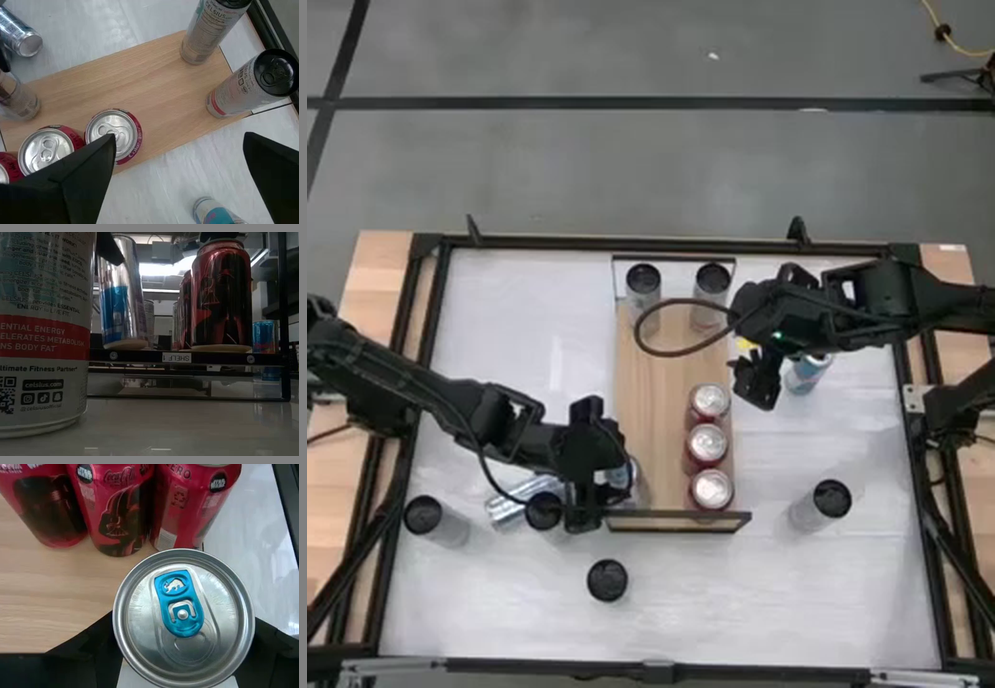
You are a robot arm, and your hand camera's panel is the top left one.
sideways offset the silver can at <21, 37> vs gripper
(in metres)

left by 0.246 m

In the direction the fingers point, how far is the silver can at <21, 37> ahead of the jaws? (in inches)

10.5 in

